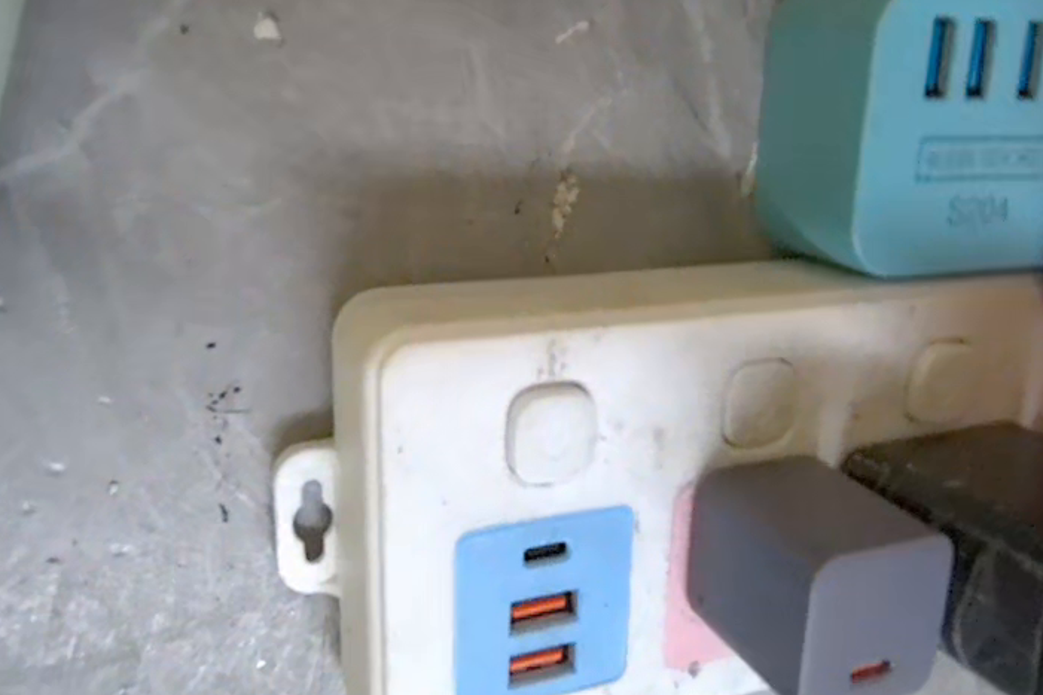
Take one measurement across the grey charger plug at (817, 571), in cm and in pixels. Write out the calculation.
Actual size ≈ 3.3 cm
Edges: (754, 671), (869, 492)
Size in the image = √((869 − 754)² + (671 − 492)²) = 213 px
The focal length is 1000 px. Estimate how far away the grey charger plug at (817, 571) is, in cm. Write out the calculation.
Depth = focal length × actual size ÷ size in the image = 1000 × 3.3 ÷ 213 = 15.5 cm
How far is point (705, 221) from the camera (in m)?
0.193
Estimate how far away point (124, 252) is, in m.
0.157
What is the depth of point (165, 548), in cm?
17.2
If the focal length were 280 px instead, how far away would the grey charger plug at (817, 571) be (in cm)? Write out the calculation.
Depth = focal length × actual size ÷ size in the image = 280 × 3.3 ÷ 213 = 4.3 cm
